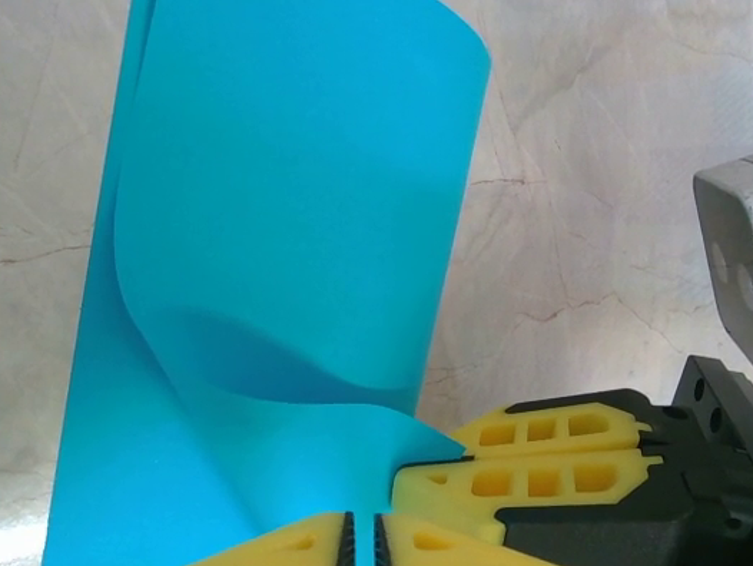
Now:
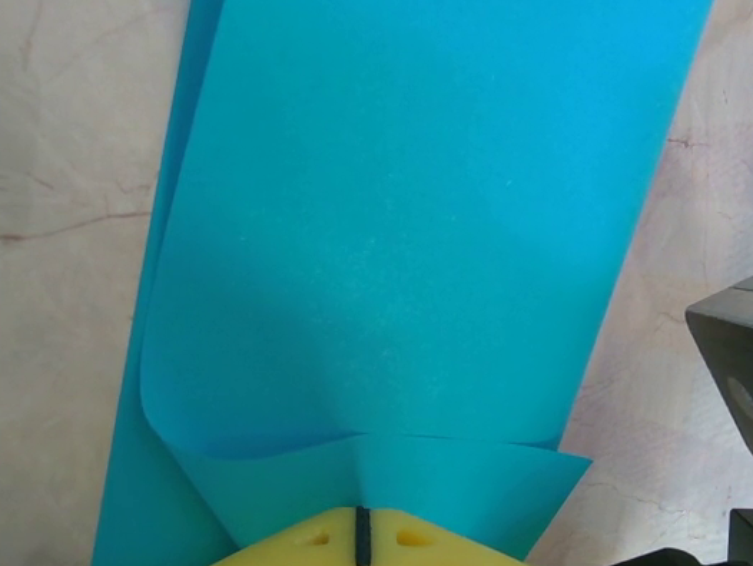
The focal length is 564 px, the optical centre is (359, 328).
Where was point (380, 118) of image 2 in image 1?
[244, 181]
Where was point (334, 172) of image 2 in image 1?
[213, 217]
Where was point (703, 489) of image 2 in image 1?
hidden
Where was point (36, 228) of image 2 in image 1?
[22, 256]
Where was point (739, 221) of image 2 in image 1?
[594, 239]
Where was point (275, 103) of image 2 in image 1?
[168, 178]
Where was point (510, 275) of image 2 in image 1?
[363, 283]
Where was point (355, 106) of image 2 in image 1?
[225, 175]
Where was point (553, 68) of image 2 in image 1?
[383, 138]
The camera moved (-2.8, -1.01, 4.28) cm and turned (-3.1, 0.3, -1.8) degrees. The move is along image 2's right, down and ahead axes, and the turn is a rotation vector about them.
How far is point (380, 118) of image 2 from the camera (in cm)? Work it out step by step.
In image 1: (244, 181)
Lens distortion: small
Without the rotation = (244, 181) rotated by (3.1, -0.3, 1.8) degrees = (244, 144)
Shift in x = 244 - 380 = -136 px
Pixels from centre = 244 - 359 = -115 px
Depth = (focal length · move right - pixels from centre · move ahead) / shift = (564 · (-2.8) - (-115) · 4.28) / (-136) = (-1579.2 - (-492.2)) / (-136) = -1087 / (-136) = 8.0 cm
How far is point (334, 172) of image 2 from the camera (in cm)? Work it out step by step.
In image 1: (213, 217)
Lens distortion: small
Without the rotation = (213, 217) rotated by (3.1, -0.3, 1.8) degrees = (212, 180)
Shift in x = 212 - 334 = -122 px
Pixels from centre = 212 - 359 = -147 px
Depth = (focal length · move right - pixels from centre · move ahead) / shift = (564 · (-2.8) - (-147) · 4.28) / (-122) = (-1579.2 - (-629.16)) / (-122) = -950.04 / (-122) = 7.8 cm
